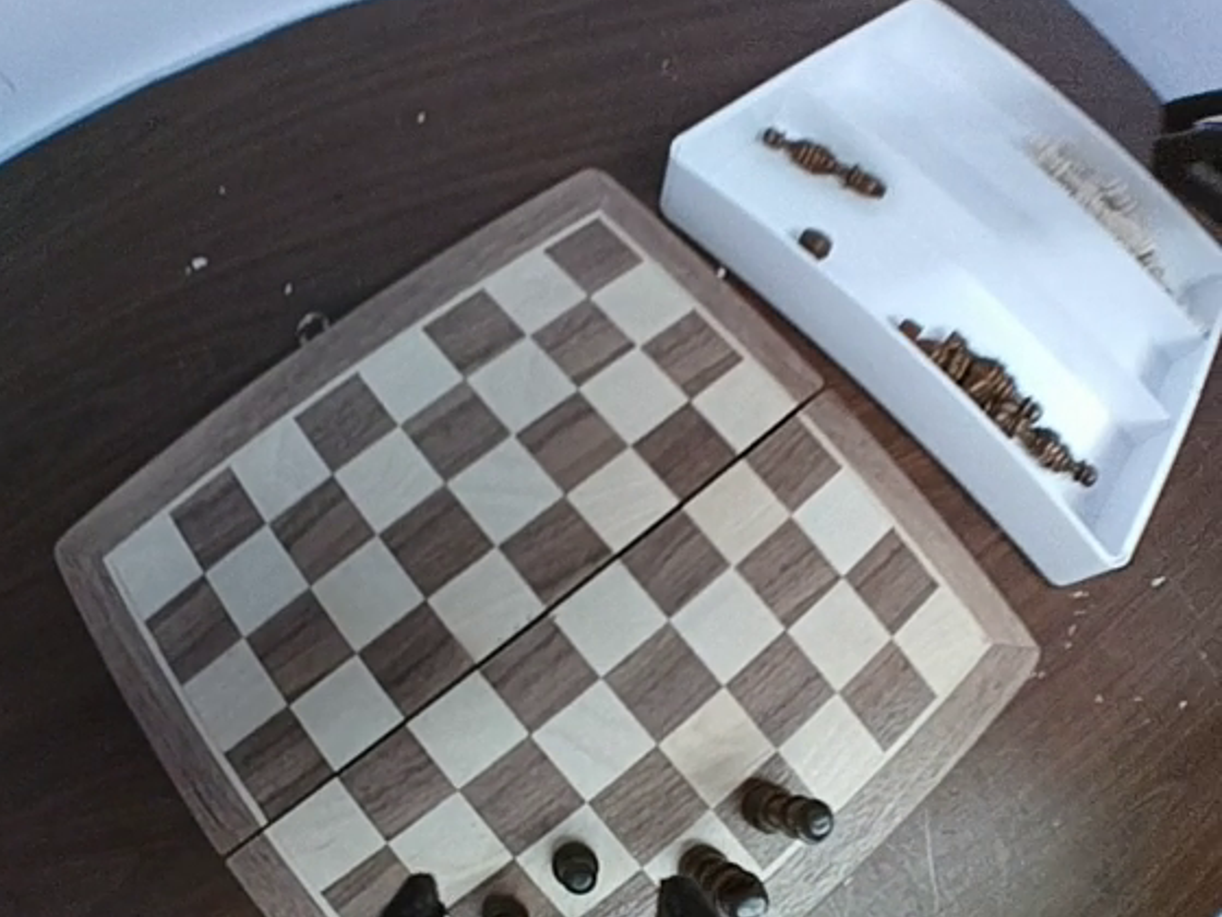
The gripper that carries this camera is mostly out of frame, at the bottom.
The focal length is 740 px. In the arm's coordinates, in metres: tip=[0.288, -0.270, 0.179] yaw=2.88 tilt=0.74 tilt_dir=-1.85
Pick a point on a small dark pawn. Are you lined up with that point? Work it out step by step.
Small dark pawn: at (574, 861)
Going straight down, the gripper lands at: (543, 823)
Error right in the picture: about 0.009 m
Error up in the picture: about -0.012 m
Picture right, in the arm's axes = (cos(yaw), sin(yaw)) = (cos(2.88), sin(2.88)) = (-0.966, 0.259)
Picture up, in the arm's axes = (-sin(yaw), cos(yaw)) = (-0.259, -0.966)
Move = error right * picture right + error up * picture up = 0.009 * (-0.966, 0.259) + (-0.012) * (-0.259, -0.966) = (-0.006, 0.014) m
New position = tip + move = (0.288, -0.270) + (-0.006, 0.014) = (0.282, -0.256) m
Length of the move = sqrt((-0.006)^2 + 0.014^2) = 0.015 m
Lined up (within 0.02 m)? 0.015 < 0.02, so yes
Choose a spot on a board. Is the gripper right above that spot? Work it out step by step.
Board: at (531, 566)
Going straight down, the gripper lands at: (543, 823)
Error right in the picture: about -0.005 m
Error up in the picture: about 0.088 m
Picture right, in the arm's axes = (cos(yaw), sin(yaw)) = (cos(2.88), sin(2.88)) = (-0.966, 0.259)
Picture up, in the arm's axes = (-sin(yaw), cos(yaw)) = (-0.259, -0.966)
Move = error right * picture right + error up * picture up = -0.005 * (-0.966, 0.259) + 0.088 * (-0.259, -0.966) = (-0.018, -0.086) m
New position = tip + move = (0.288, -0.270) + (-0.018, -0.086) = (0.270, -0.356) m
Length of the move = sqrt((-0.018)^2 + (-0.086)^2) = 0.088 m
Lined up (within 0.02 m)? 0.088 >= 0.02, so no
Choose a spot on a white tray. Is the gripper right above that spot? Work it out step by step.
White tray: at (976, 245)
Going straight down, the gripper lands at: (543, 823)
Error right in the picture: about 0.216 m
Error up in the picture: about 0.252 m
Picture right, in the arm's axes = (cos(yaw), sin(yaw)) = (cos(2.88), sin(2.88)) = (-0.966, 0.259)
Picture up, in the arm's axes = (-sin(yaw), cos(yaw)) = (-0.259, -0.966)
Move = error right * picture right + error up * picture up = 0.216 * (-0.966, 0.259) + 0.252 * (-0.259, -0.966) = (-0.274, -0.187) m
New position = tip + move = (0.288, -0.270) + (-0.274, -0.187) = (0.014, -0.457) m
Length of the move = sqrt((-0.274)^2 + (-0.187)^2) = 0.332 m
Lined up (within 0.02 m)? 0.332 >= 0.02, so no
